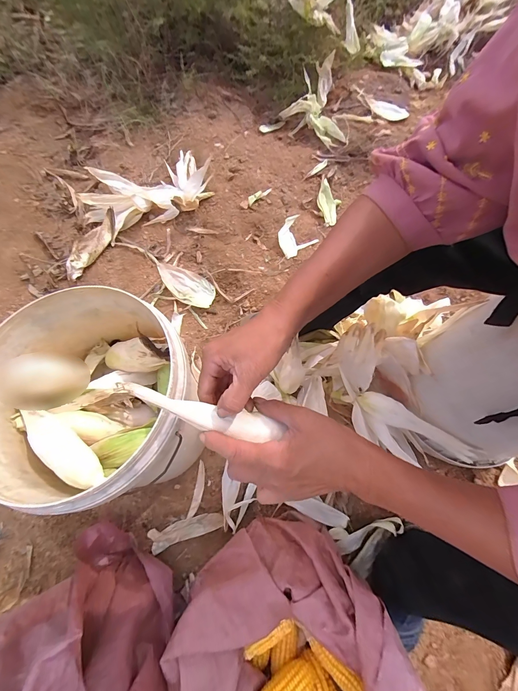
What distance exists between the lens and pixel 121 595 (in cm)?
49.0

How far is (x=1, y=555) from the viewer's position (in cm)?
59.8

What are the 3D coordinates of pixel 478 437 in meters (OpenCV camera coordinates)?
(0.382, 0.160, 0.548)

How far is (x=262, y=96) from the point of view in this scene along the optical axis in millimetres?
1292

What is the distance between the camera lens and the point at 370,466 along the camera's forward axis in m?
0.247

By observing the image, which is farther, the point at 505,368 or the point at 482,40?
the point at 482,40

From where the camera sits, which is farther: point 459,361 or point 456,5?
point 456,5

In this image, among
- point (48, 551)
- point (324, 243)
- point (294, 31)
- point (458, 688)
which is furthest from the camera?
point (294, 31)

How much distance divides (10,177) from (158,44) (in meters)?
0.805

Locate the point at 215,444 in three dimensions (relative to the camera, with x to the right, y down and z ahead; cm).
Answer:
(-4.1, 8.9, 26.7)

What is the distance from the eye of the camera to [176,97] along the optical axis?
1210 mm

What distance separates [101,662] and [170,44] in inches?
76.09

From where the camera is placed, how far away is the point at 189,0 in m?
1.241

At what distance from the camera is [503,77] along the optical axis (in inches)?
7.96

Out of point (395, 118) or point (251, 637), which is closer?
point (251, 637)

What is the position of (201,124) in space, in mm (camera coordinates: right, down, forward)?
(-237, -898, 1159)

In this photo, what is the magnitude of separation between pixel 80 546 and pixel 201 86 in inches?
64.97

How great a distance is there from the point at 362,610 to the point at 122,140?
1.560 metres

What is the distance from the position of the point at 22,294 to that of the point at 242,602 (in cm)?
97.0

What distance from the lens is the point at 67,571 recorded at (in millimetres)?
584

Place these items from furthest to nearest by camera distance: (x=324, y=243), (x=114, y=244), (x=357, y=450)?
1. (x=114, y=244)
2. (x=324, y=243)
3. (x=357, y=450)

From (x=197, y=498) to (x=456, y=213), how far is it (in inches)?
26.13

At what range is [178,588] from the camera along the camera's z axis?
594mm
